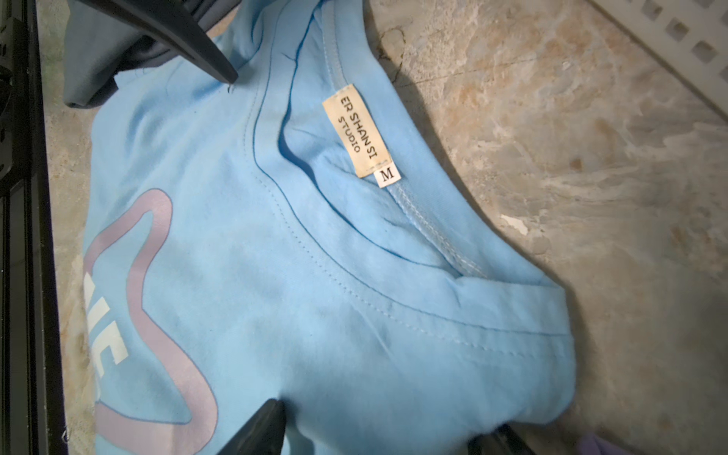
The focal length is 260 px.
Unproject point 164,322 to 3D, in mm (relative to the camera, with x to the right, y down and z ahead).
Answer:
(-104, 46, 131)

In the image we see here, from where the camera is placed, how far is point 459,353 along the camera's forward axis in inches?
3.37

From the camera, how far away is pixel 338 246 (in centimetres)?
10.3

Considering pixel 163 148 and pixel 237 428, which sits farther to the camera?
pixel 163 148

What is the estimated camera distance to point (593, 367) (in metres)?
0.09

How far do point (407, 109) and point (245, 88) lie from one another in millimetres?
84

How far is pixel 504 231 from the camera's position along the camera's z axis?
97 mm

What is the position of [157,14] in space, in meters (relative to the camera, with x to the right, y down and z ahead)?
(-0.076, -0.072, 0.093)

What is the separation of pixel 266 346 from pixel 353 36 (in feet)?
0.44

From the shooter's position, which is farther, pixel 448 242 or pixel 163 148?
pixel 163 148

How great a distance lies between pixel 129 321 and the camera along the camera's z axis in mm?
140

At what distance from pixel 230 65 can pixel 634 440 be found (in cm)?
20.6

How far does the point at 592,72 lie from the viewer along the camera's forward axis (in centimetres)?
9.1

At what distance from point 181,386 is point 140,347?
0.117ft

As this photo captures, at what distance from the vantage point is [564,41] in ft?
0.31

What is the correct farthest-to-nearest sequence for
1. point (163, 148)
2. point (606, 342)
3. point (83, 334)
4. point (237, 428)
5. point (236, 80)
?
1. point (83, 334)
2. point (163, 148)
3. point (236, 80)
4. point (237, 428)
5. point (606, 342)

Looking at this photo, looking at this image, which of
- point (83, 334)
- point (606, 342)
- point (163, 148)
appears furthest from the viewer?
point (83, 334)

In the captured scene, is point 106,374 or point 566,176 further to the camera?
point 106,374

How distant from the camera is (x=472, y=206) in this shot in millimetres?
102

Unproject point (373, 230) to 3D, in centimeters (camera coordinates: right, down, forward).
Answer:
(0.3, 0.2, 10.4)

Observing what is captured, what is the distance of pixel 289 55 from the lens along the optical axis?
125 millimetres

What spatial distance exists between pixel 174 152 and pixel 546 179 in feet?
0.62
